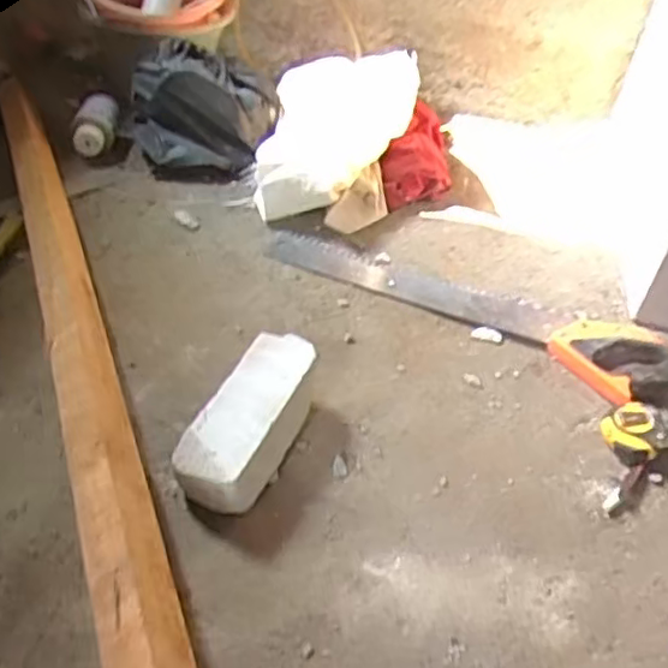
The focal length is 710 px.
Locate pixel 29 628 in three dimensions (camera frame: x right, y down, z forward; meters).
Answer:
(-0.234, 0.226, 0.543)

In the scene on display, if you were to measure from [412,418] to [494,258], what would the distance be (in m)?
0.36

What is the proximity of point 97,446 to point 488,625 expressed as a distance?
35.4 cm

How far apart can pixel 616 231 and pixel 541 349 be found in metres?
0.81

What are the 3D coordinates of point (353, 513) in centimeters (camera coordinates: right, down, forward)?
(1.9, 16.8, 66.1)

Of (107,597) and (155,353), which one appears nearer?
(107,597)

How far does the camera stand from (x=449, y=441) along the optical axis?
75.1 cm

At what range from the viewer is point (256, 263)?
0.96 meters

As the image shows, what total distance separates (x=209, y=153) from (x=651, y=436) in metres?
0.77

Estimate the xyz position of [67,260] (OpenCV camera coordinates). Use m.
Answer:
(-0.296, -0.082, 0.787)

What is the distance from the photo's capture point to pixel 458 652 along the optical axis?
571 millimetres

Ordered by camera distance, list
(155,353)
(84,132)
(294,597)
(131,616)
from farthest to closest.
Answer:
(84,132) → (155,353) → (294,597) → (131,616)

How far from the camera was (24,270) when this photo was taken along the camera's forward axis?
0.87 meters

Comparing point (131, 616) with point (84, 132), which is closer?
point (131, 616)

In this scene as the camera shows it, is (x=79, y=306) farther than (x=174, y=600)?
Yes

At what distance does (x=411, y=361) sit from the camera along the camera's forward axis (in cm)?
84.3

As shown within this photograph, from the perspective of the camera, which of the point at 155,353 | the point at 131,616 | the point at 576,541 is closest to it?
the point at 131,616

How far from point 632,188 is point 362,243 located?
0.81 meters

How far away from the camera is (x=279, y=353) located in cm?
72.5

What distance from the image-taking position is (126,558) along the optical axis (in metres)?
0.49

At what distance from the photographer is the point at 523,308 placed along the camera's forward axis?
3.039 feet

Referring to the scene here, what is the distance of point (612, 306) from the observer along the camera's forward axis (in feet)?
3.16

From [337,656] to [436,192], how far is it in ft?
2.52
